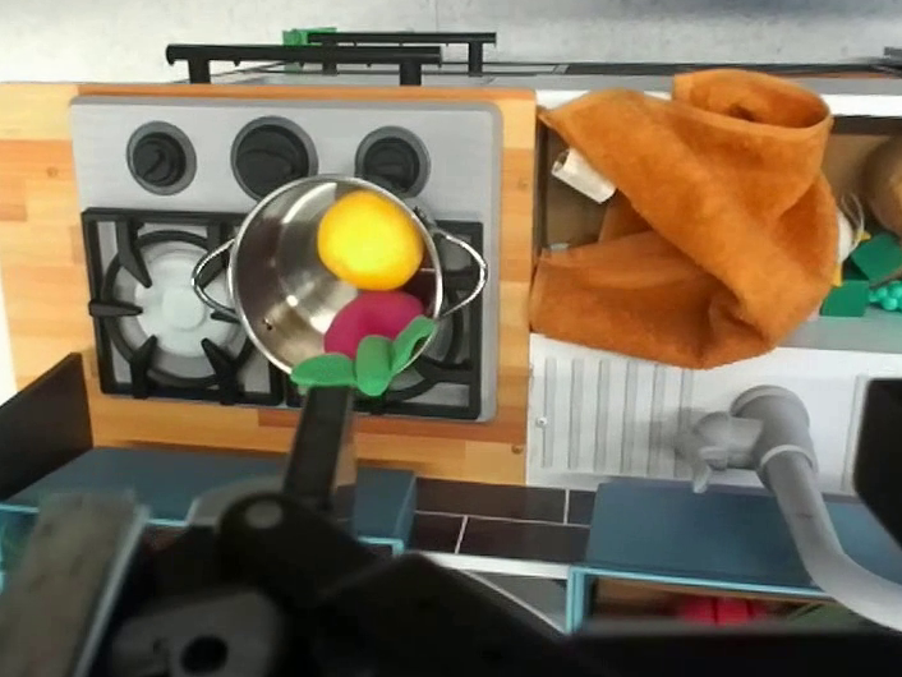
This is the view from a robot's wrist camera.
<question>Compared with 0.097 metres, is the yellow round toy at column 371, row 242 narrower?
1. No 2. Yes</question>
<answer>2</answer>
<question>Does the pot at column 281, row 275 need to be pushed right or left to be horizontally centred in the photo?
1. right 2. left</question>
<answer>1</answer>
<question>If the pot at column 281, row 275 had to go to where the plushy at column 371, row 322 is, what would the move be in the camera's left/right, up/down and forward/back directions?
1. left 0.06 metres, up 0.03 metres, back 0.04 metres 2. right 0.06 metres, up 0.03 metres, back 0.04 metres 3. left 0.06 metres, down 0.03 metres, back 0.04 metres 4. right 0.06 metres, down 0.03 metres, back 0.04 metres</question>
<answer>4</answer>
